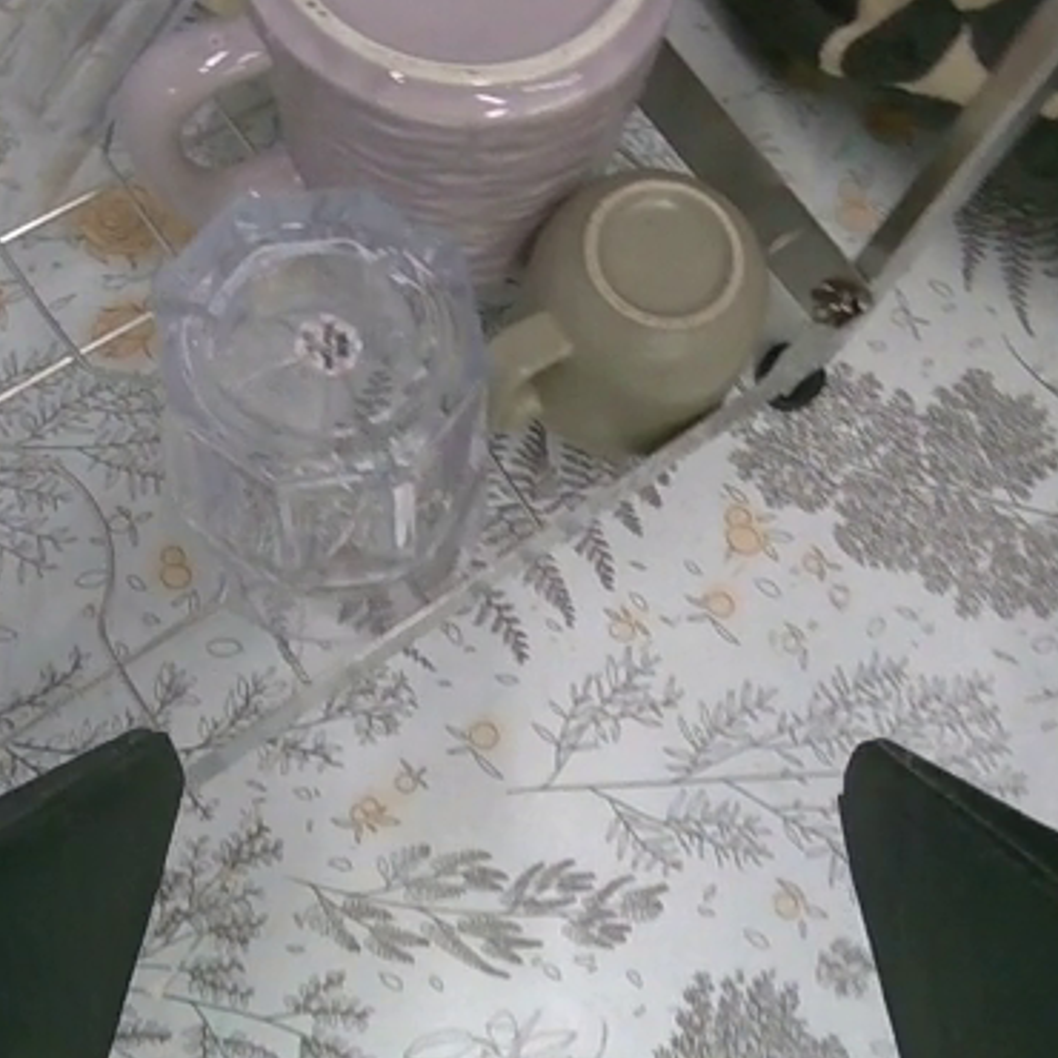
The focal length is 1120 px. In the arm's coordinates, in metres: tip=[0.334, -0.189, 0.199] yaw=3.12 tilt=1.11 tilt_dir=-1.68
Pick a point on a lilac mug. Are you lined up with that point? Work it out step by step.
Lilac mug: pixel (456, 70)
Where the gripper would land if it went straight down: (404, 837)
Gap right in the image ~ -0.001 m
Gap up in the image ~ 0.154 m
Image right, in the arm's axes = (cos(yaw), sin(yaw)) = (cos(3.12), sin(3.12)) = (-1.000, 0.022)
Image up, in the arm's axes = (-sin(yaw), cos(yaw)) = (-0.022, -1.000)
Move = gap right * image right + gap up * image up = -0.001 * (-1.000, 0.022) + 0.154 * (-0.022, -1.000) = (-0.002, -0.154) m
Target = tip + move = (0.334, -0.189) + (-0.002, -0.154) = (0.332, -0.343) m
Distance to move = sqrt((-0.002)**2 + (-0.154)**2) = 0.154 m
Lined up (within 0.02 m)? 0.154 >= 0.02, so no
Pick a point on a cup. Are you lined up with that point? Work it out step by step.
Cup: pixel (636, 330)
Where the gripper would land if it went straight down: (404, 837)
Gap right in the image ~ 0.046 m
Gap up in the image ~ 0.115 m
Image right, in the arm's axes = (cos(yaw), sin(yaw)) = (cos(3.12), sin(3.12)) = (-1.000, 0.022)
Image up, in the arm's axes = (-sin(yaw), cos(yaw)) = (-0.022, -1.000)
Move = gap right * image right + gap up * image up = 0.046 * (-1.000, 0.022) + 0.115 * (-0.022, -1.000) = (-0.049, -0.114) m
Target = tip + move = (0.334, -0.189) + (-0.049, -0.114) = (0.285, -0.303) m
Distance to move = sqrt((-0.049)**2 + (-0.114)**2) = 0.124 m
Lined up (within 0.02 m)? 0.124 >= 0.02, so no
